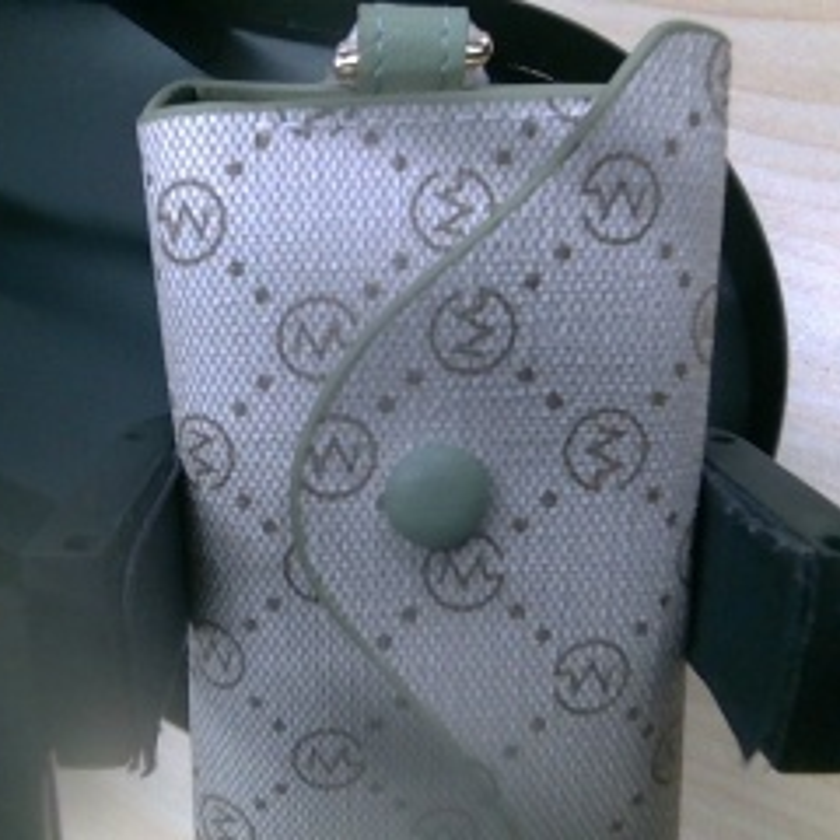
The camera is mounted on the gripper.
Question: Width of the grey-green snap please. (Unit: cm) A rough figure will do.
Answer: About 1 cm across.

Question: If I'm looking through this camera, how far away is the grey-green snap? (Unit: cm) A rough figure will do.
Answer: Roughly 8 cm.

